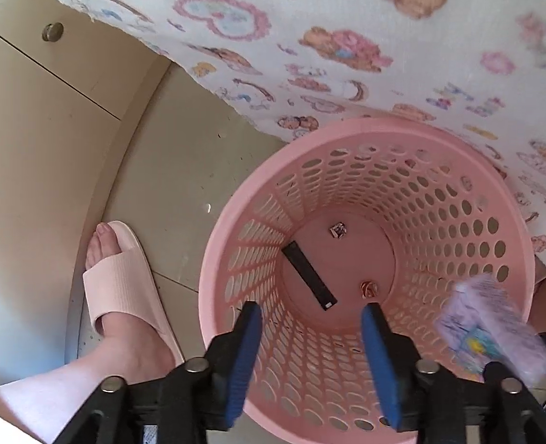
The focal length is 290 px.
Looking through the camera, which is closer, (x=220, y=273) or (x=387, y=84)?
(x=387, y=84)

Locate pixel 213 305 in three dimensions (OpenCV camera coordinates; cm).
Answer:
(-3.7, 5.0, 17.0)

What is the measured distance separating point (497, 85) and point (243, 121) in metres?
0.36

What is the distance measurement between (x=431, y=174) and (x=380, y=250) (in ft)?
0.60

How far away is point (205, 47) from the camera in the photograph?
12.1 cm

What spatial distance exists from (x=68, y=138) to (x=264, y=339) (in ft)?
0.97

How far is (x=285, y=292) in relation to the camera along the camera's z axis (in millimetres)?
369

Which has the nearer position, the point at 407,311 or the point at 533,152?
the point at 533,152

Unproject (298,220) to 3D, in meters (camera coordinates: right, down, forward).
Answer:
(0.030, -0.002, 0.343)

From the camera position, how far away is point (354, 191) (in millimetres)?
305

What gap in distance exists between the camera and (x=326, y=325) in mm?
370

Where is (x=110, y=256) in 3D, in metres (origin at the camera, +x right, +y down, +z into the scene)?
(-0.218, 0.043, 0.347)

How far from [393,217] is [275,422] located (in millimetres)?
266

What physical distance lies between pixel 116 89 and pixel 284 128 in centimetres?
22.7

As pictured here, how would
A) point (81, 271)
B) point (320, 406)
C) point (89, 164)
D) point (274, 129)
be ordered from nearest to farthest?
point (320, 406) → point (274, 129) → point (89, 164) → point (81, 271)

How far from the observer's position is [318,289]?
0.37 m

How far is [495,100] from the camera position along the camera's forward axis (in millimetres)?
68

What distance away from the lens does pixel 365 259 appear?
14.74 inches

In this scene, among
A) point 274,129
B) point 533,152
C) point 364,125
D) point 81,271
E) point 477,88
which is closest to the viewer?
point 477,88

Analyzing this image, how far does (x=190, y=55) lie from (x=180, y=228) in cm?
28.3

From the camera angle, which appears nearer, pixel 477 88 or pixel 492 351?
pixel 477 88

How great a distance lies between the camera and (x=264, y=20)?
0.267ft

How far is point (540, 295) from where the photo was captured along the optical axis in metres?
0.32
